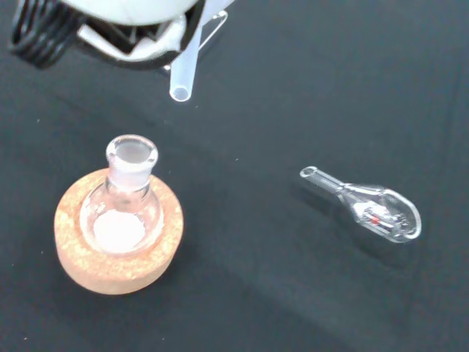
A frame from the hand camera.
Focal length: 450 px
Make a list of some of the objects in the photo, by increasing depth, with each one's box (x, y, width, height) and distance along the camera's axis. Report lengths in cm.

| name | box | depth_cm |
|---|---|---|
| cork ring stand | [54, 169, 129, 126] | 26.7 |
| clear glass pear-shaped flask | [80, 135, 83, 120] | 27.0 |
| clear glass pear-shaped flask | [300, 166, 121, 77] | 37.4 |

